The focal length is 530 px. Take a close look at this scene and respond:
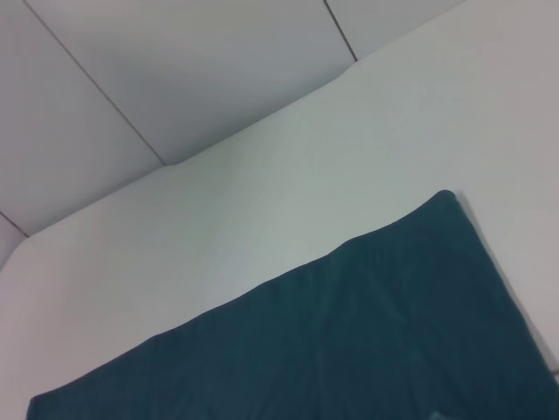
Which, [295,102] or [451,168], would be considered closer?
[451,168]

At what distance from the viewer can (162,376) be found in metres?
0.540

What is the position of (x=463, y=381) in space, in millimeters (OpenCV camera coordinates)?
(119, 113, 357)

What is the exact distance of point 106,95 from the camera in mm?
875

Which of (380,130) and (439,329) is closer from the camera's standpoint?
(439,329)

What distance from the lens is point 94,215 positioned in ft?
3.286

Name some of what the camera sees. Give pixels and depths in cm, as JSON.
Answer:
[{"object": "blue shirt", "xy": [350, 341], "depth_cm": 43.7}]

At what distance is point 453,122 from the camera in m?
0.580

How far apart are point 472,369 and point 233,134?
64.1 centimetres

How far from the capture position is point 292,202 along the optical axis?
64.5cm

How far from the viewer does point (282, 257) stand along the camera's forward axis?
574 millimetres

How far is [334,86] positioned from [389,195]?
320 mm

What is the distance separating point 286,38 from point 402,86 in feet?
0.664

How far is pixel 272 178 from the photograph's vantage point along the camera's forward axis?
0.719 metres

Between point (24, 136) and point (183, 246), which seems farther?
point (24, 136)

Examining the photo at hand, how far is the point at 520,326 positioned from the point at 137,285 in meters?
0.499

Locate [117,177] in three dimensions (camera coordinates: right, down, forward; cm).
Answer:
(-31.5, -6.6, 100.0)

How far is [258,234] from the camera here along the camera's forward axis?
0.637 metres
